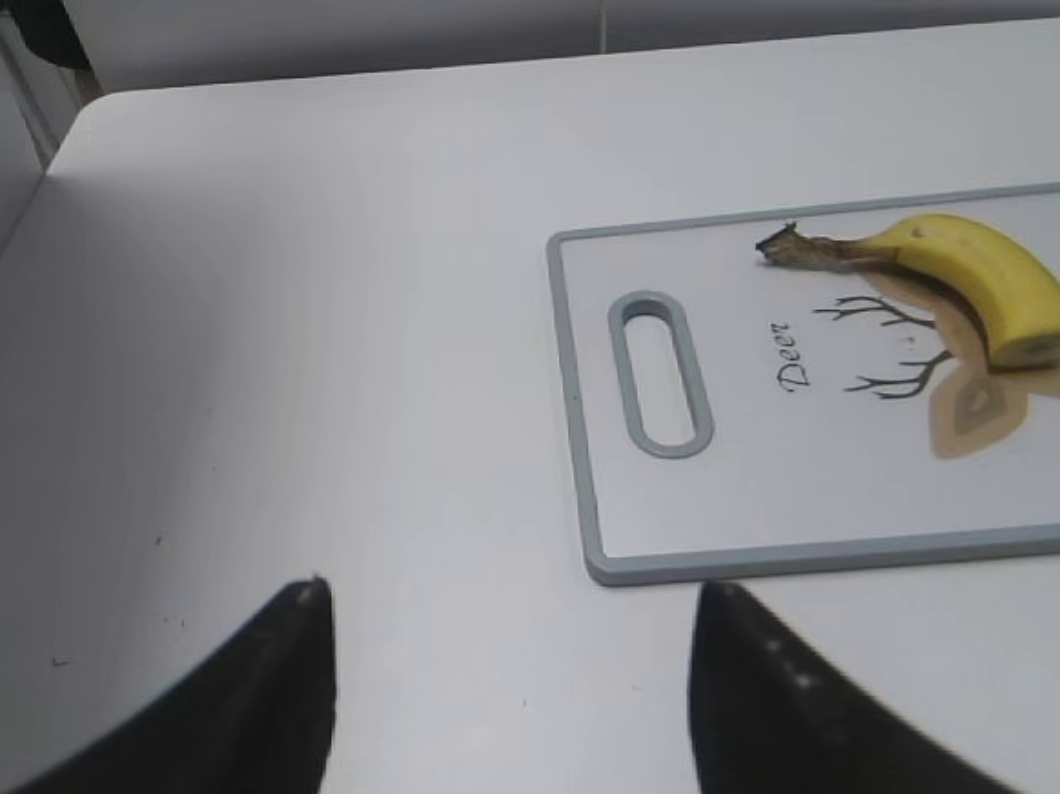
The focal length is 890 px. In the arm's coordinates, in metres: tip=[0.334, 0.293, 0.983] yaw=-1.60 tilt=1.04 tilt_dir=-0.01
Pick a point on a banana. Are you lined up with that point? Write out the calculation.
Banana: pixel (984, 274)
Spot straight below the gripper: below the picture
Gap right in the picture ≈ 0.225 m
Gap up in the picture ≈ 0.276 m
Picture right, in the arm's axes = (cos(yaw), sin(yaw)) = (cos(-1.60), sin(-1.60)) = (-0.029, -1.000)
Picture up, in the arm's axes = (-sin(yaw), cos(yaw)) = (1.000, -0.029)
Move = gap right × picture right + gap up × picture up = 0.225 × (-0.029, -1.000) + 0.276 × (1.000, -0.029) = (0.269, -0.233) m
Goal = tip + move = (0.334, 0.293) + (0.269, -0.233) = (0.603, 0.060) m
Length of the move = √(0.269² + (-0.233)²) = 0.356 m
Lined up (within 0.02 m)? 0.356 ≥ 0.02, so no
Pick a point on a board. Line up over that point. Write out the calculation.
Board: pixel (784, 494)
Spot straight below the gripper: below the picture
Gap right in the picture ≈ 0.117 m
Gap up in the picture ≈ 0.169 m
Picture right, in the arm's axes = (cos(yaw), sin(yaw)) = (cos(-1.60), sin(-1.60)) = (-0.029, -1.000)
Picture up, in the arm's axes = (-sin(yaw), cos(yaw)) = (1.000, -0.029)
Move = gap right × picture right + gap up × picture up = 0.117 × (-0.029, -1.000) + 0.169 × (1.000, -0.029) = (0.166, -0.122) m
Goal = tip + move = (0.334, 0.293) + (0.166, -0.122) = (0.500, 0.171) m
Length of the move = √(0.166² + (-0.122)²) = 0.206 m
Lined up already (within 0.02 m)? 0.206 ≥ 0.02, so no
